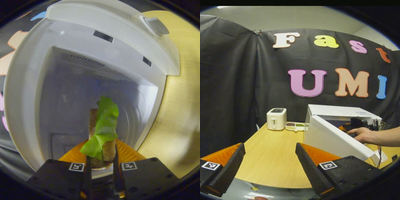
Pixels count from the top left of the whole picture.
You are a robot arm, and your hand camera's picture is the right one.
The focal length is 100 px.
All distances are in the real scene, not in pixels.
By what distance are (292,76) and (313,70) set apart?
0.190 meters

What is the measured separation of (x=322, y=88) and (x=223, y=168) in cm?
88.1

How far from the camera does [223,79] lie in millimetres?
531

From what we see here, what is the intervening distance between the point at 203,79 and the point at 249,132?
676 mm

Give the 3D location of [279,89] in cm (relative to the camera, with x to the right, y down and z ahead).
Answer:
(-17.7, -10.2, 88.8)

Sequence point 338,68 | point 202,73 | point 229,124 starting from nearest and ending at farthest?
1. point 202,73
2. point 229,124
3. point 338,68

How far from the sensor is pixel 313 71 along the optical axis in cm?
85.0

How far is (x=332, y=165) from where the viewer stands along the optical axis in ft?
0.235

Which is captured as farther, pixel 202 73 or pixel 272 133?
pixel 272 133

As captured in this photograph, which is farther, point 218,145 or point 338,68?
point 338,68

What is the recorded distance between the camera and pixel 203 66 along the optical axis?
1.206 feet

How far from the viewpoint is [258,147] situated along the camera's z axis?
496 millimetres

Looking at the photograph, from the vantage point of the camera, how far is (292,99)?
2.946 feet

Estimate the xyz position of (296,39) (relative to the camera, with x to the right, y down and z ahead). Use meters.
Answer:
(0.016, -0.639, 0.811)

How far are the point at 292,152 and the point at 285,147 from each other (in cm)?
6.2

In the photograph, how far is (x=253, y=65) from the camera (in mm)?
839

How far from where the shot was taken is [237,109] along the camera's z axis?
26.97 inches
